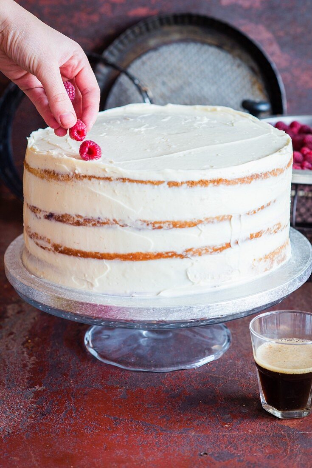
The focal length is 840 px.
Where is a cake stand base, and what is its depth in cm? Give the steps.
Position in the image: (157, 347)
Edges: (87, 347), (229, 346)
Apparent size = sqrt((229 - 87)**2 + (347 - 346)**2) = 142 px
True size ~ 13.6 cm
Depth = focal length * true size / apparent size = 840 * 13.6 / 142 = 80.5 cm
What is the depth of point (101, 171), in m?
0.67
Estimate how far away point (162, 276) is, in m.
0.69
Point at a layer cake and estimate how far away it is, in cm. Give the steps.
Position in the image: (159, 201)
Edges: (24, 216), (290, 186)
Apparent size = sqrt((290 - 24)**2 + (216 - 186)**2) = 268 px
True size ~ 22.1 cm
Depth = focal length * true size / apparent size = 840 * 22.1 / 268 = 69.3 cm
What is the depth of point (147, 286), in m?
0.69
